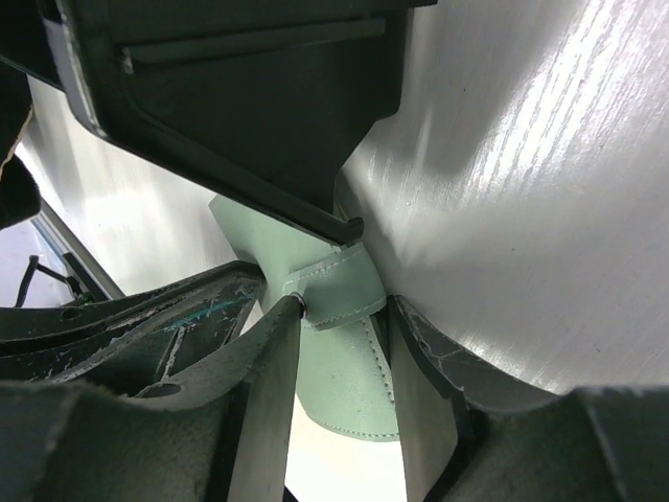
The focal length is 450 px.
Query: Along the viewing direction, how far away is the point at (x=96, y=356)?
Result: I'd estimate 17.5 cm.
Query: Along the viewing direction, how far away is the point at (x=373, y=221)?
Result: I'd estimate 14.3 cm.
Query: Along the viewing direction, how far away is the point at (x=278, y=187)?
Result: I'd estimate 8.9 cm.
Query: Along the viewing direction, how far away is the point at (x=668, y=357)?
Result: I'd estimate 9.2 cm.
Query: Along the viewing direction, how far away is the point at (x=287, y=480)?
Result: I'd estimate 30.6 cm.
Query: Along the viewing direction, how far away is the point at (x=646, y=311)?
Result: I'd estimate 9.2 cm.
